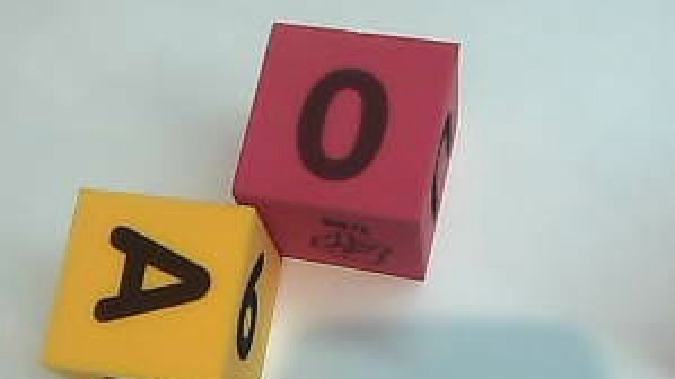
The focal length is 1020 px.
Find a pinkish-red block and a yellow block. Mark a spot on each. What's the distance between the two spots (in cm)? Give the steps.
Pinkish-red block: at (346, 152), depth ≈ 26.5 cm
Yellow block: at (170, 278), depth ≈ 26.7 cm
Gap across the image ≈ 5.6 cm
Depth gap = 26.7 − 26.5 = 0.2 cm
Distance = √(gap across the image² + depth gap²) = √(5.6² + 0.2²) = 5.6 cm
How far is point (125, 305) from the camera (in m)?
0.268
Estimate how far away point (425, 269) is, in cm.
29.7
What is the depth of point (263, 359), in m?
0.304
